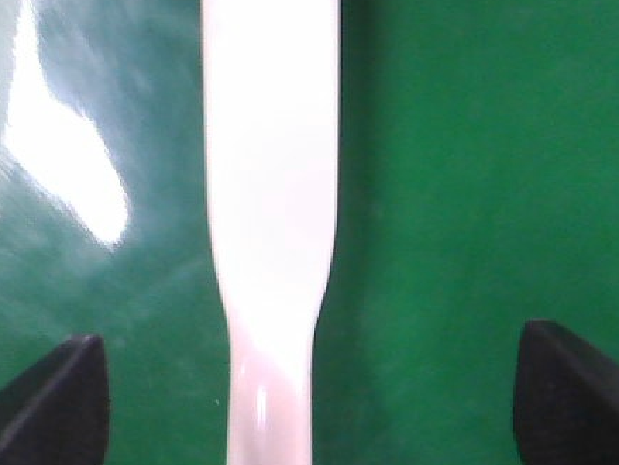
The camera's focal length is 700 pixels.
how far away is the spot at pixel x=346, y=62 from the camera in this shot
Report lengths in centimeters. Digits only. 26.0
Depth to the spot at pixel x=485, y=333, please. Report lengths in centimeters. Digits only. 26.3
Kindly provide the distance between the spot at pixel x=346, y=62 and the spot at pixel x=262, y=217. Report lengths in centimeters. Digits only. 8.6
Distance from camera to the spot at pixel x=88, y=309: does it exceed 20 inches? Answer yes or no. No
